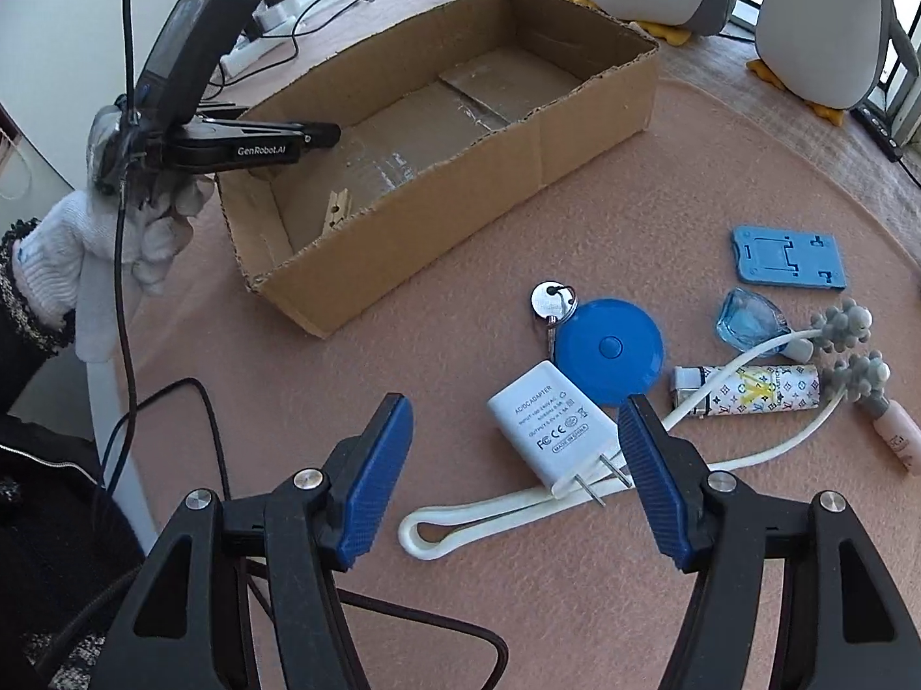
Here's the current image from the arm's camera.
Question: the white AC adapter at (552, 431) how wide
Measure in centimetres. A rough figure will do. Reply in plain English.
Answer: The white AC adapter at (552, 431) has a width of 3 cm.

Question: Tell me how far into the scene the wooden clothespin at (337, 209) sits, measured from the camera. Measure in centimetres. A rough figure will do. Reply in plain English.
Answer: In camera coordinates, the wooden clothespin at (337, 209) has a depth of 23 cm.

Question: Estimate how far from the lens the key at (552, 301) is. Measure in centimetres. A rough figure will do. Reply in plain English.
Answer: The z-distance from the camera to the key at (552, 301) is 20 cm.

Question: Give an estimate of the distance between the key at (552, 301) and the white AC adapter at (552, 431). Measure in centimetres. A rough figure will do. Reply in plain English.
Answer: A string stretched from the key at (552, 301) to the white AC adapter at (552, 431) would measure 7 cm.

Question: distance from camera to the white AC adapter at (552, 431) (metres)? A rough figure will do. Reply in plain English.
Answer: The z-distance from the camera to the white AC adapter at (552, 431) is 0.15 m.

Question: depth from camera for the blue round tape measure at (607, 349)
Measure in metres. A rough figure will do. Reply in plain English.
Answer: From where the picture was taken, the blue round tape measure at (607, 349) is about 0.18 m away.

